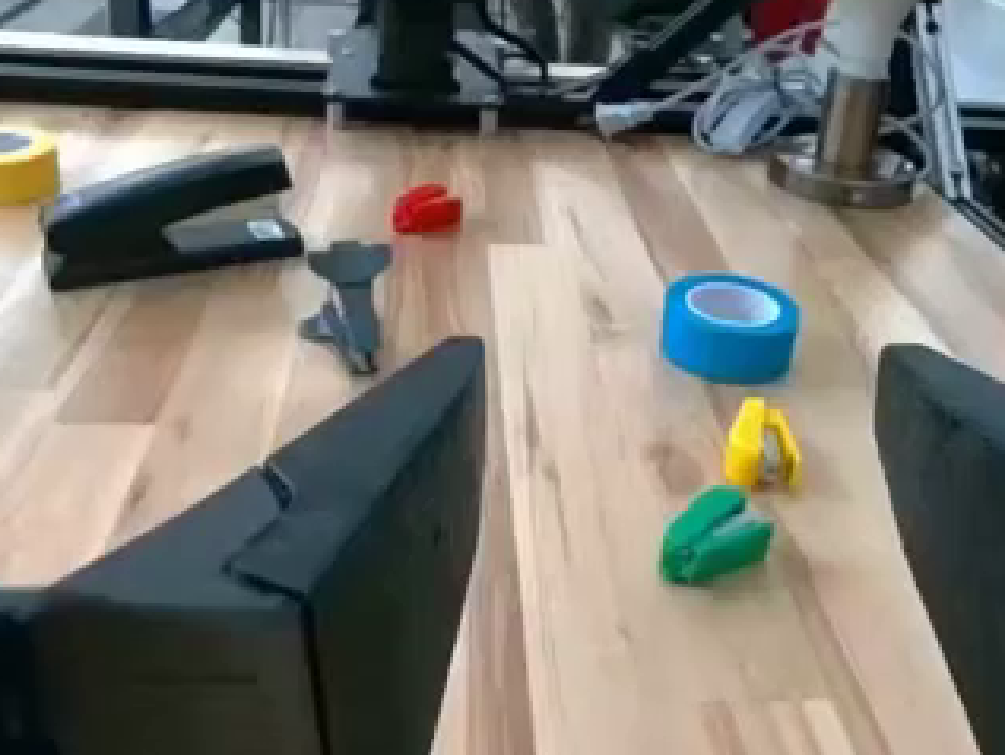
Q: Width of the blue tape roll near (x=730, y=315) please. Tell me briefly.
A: roughly 5.9 centimetres
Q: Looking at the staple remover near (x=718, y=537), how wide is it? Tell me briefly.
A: The staple remover near (x=718, y=537): about 2.5 centimetres.
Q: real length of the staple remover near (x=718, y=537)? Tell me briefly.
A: About 3.6 centimetres.
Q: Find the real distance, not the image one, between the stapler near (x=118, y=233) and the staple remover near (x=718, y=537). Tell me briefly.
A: About 31.5 centimetres apart.
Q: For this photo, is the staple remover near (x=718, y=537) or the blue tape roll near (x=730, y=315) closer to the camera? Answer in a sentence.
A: The closer one is the staple remover.
